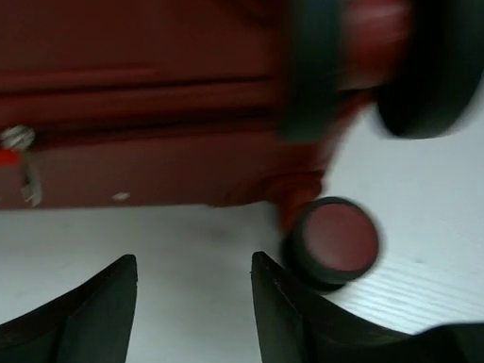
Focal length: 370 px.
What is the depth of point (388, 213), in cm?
28.1
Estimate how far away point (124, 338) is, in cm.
12.8
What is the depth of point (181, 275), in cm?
27.4
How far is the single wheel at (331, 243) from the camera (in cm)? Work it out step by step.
Physical size ≈ 4.9 cm
Opposite edges: (299, 216), (366, 272)
Size in pixels = √((366 - 299)² + (272 - 216)²) = 87 px
Depth = focal length × physical size / size in pixels = 370 × 4.9 / 87 = 20.8 cm
